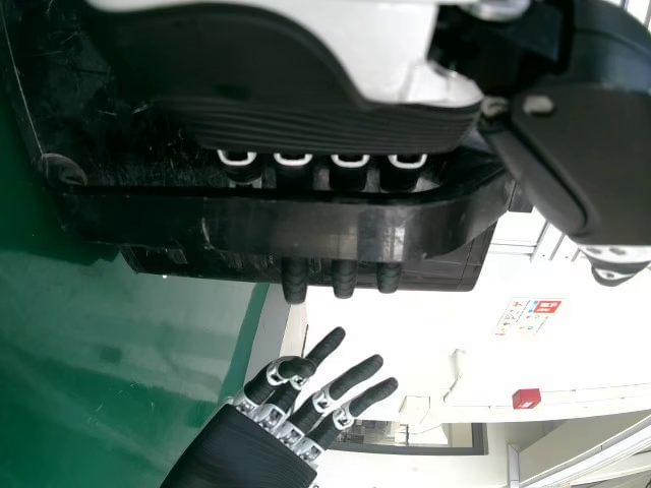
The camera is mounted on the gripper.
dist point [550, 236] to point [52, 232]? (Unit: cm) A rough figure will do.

77 cm

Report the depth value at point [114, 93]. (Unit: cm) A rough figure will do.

15 cm

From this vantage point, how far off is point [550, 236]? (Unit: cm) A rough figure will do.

70 cm

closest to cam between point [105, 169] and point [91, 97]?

Point [91, 97]

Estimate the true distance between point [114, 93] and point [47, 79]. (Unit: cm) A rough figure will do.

4 cm

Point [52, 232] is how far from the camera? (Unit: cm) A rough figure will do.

21 cm

